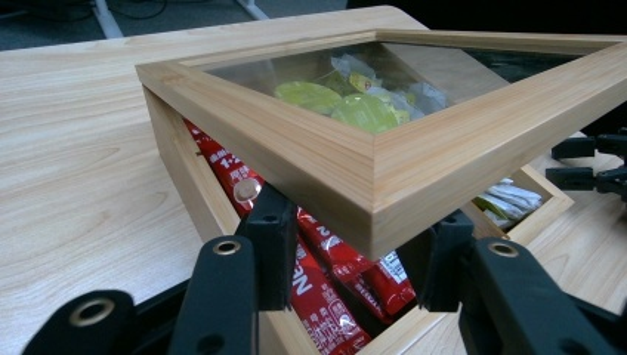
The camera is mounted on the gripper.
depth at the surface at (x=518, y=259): 64 mm
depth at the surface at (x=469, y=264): 71 mm
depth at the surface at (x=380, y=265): 167 mm
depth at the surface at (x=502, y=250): 69 mm
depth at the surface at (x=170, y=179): 264 mm
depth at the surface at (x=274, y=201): 83 mm
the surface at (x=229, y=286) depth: 59 mm
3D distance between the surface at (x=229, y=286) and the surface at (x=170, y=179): 230 mm
